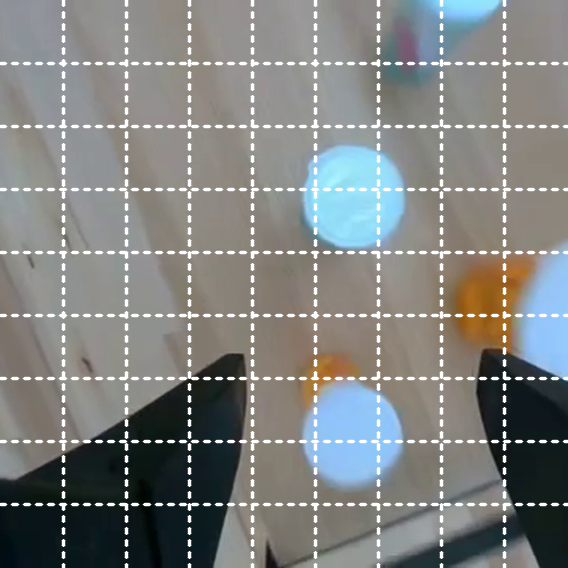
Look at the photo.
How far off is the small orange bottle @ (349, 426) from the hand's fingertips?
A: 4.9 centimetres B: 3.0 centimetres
B
